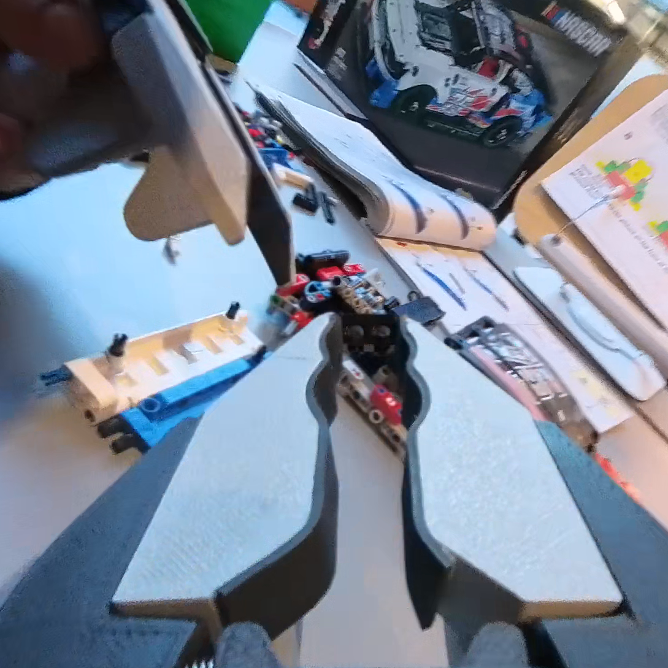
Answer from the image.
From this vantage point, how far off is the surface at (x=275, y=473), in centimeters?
8.2 centimeters
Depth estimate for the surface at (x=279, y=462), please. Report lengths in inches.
3.3 inches
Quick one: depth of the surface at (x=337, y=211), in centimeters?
46.6 centimeters
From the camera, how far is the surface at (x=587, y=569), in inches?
2.5 inches
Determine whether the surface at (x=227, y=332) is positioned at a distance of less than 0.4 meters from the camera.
yes
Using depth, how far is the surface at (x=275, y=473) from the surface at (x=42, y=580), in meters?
0.034 meters
